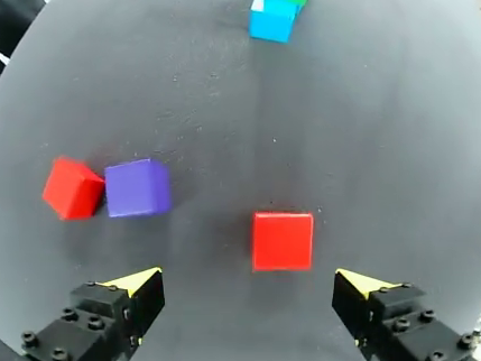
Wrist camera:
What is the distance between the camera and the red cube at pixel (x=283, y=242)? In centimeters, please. It's about 11.8 cm away.
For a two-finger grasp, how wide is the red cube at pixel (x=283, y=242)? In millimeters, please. About 32 mm.
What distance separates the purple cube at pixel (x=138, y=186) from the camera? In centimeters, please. Looks like 11.8 cm.
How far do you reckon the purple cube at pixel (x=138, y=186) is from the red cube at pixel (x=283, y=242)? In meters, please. Somewhere around 0.082 m.
